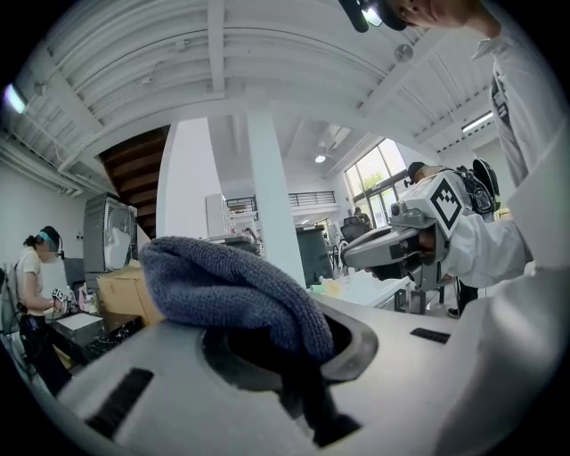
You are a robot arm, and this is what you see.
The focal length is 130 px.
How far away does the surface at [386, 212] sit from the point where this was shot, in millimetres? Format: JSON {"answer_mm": 4732}
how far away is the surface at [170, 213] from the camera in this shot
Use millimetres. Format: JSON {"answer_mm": 939}
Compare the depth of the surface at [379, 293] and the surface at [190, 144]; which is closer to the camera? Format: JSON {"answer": "surface at [379, 293]"}
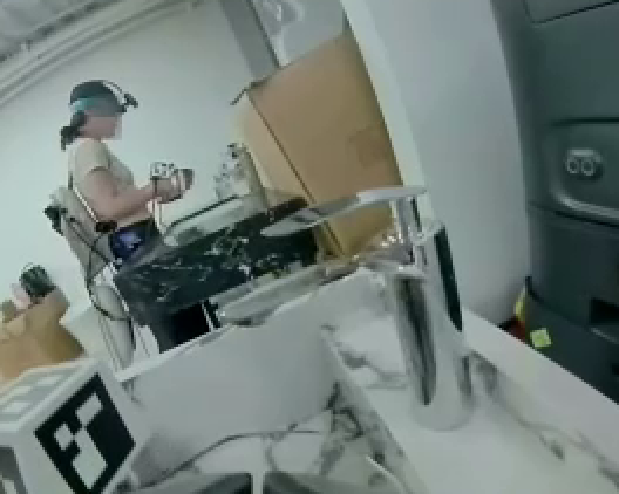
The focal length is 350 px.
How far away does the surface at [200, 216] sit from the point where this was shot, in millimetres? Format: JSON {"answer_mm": 1428}
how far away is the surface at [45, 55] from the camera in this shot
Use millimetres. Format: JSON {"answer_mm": 2393}
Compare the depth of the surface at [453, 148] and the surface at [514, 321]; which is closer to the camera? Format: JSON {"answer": "surface at [453, 148]"}
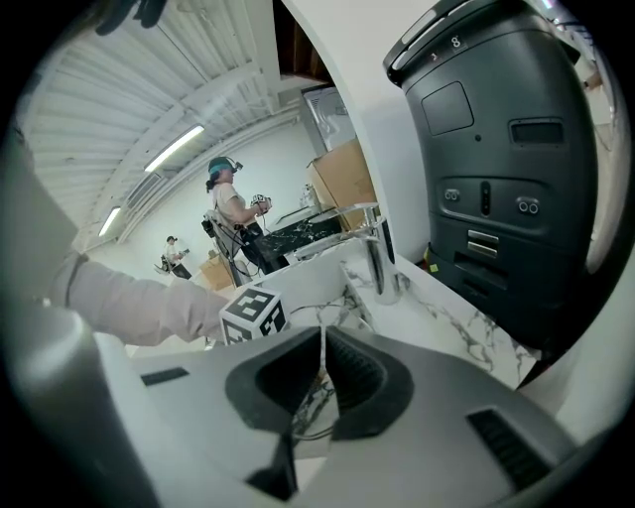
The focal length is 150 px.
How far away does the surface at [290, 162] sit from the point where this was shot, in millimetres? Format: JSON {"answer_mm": 2805}
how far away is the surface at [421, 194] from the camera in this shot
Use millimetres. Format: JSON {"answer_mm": 642}
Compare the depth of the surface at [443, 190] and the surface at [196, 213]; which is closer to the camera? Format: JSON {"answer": "surface at [443, 190]"}
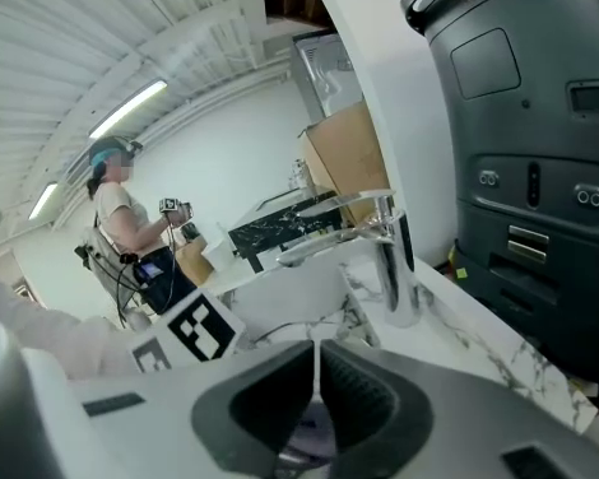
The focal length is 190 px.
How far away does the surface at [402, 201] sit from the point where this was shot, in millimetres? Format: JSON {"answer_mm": 653}
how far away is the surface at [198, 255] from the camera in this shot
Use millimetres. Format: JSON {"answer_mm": 3067}
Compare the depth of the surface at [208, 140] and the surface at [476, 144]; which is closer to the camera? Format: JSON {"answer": "surface at [476, 144]"}
